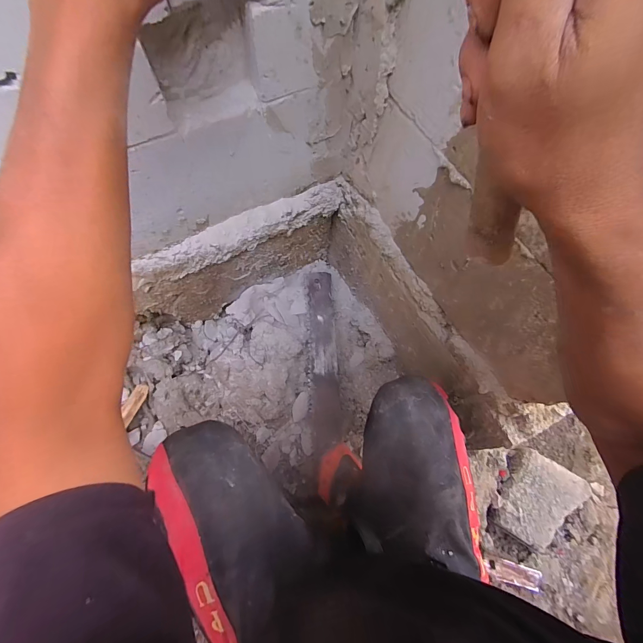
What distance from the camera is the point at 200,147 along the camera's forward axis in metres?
0.459

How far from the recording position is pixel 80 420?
0.656ft

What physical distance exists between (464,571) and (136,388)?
653mm

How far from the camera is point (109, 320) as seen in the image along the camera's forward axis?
216mm

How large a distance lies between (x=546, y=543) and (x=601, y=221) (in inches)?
34.55

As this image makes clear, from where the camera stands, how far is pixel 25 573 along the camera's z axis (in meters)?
0.150

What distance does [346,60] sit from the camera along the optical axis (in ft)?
1.487

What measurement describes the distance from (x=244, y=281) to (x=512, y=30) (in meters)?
0.685

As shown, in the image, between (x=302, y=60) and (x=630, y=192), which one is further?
(x=302, y=60)

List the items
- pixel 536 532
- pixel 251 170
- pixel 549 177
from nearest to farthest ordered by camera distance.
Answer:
pixel 549 177 → pixel 251 170 → pixel 536 532

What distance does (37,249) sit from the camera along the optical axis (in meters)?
0.180

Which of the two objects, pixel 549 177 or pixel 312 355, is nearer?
pixel 549 177

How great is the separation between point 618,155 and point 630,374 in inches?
5.67

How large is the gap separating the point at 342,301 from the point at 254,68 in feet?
1.655

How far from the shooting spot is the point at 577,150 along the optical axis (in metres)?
0.123

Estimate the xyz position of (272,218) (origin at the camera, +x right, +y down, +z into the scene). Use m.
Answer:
(-0.091, -0.191, 0.617)

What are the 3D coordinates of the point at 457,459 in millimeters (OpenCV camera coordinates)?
(186, 189, 454)

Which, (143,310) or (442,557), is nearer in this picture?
(442,557)

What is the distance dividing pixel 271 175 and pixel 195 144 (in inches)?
5.54

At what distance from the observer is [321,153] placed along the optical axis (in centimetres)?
58.3

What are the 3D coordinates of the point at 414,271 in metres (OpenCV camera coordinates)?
(0.162, -0.087, 0.579)

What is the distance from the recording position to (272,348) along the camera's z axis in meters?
0.755

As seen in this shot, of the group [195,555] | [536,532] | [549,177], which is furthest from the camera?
[536,532]
